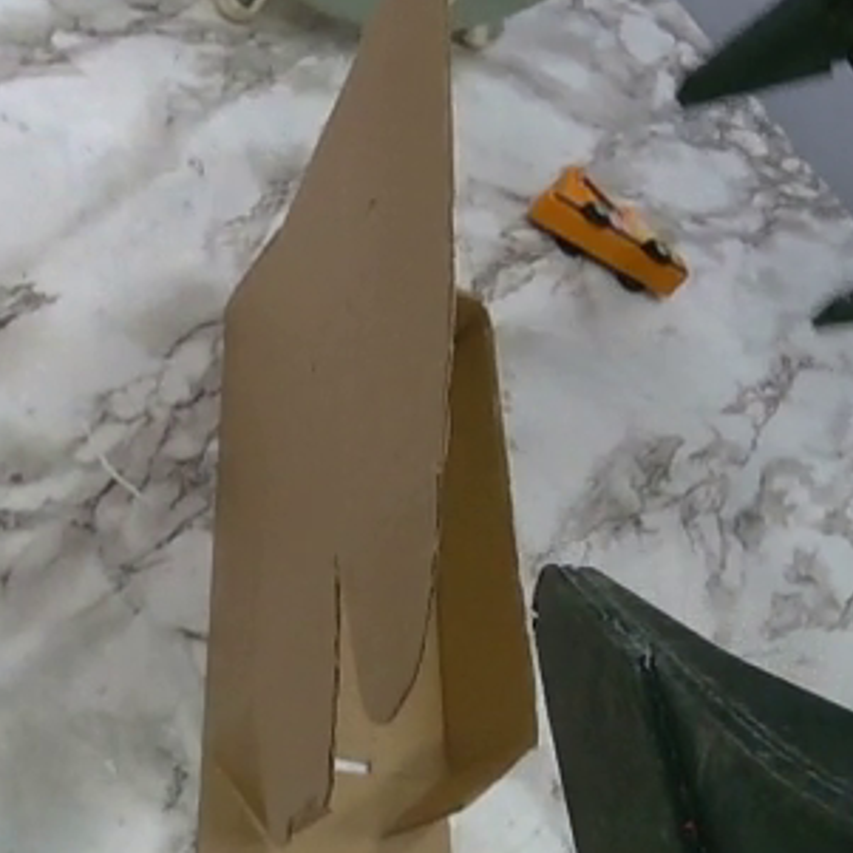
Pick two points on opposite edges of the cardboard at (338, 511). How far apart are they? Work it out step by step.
Real size ≈ 10.4 cm
Endpoints: (215, 505), (512, 520)
Size in pixels = sqrt((512 - 215)^2 + (520 - 505)^2) = 297 px
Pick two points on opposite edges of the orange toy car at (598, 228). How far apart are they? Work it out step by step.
Real size ≈ 8.5 cm
Endpoints: (548, 189), (675, 289)
Size in pixels = sqrt((675 - 548)^2 + (289 - 189)^2) = 162 px
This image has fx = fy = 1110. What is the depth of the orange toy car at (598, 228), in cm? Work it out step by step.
Distance = focal length * real size / size in pixels = 1110 * 8.5 / 162 = 58.2 cm
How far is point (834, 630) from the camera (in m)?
0.522
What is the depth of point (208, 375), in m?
0.426
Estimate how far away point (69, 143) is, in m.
0.450
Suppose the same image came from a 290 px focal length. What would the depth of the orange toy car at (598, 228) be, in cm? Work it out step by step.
Distance = focal length * real size / size in pixels = 290 * 8.5 / 162 = 15.2 cm
